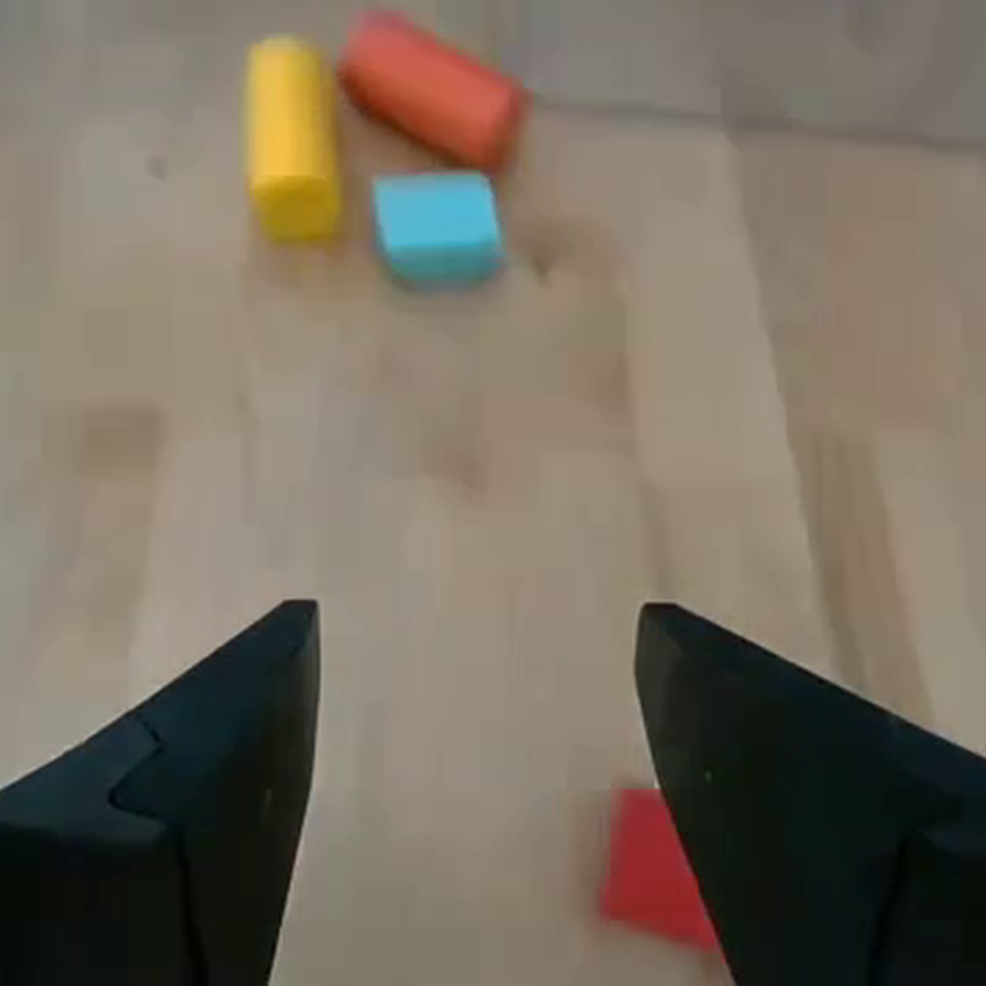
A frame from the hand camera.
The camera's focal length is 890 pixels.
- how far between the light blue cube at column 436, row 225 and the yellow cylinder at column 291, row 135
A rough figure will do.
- 0.05 metres.
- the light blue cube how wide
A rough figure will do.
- 0.04 metres.
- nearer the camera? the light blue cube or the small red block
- The small red block.
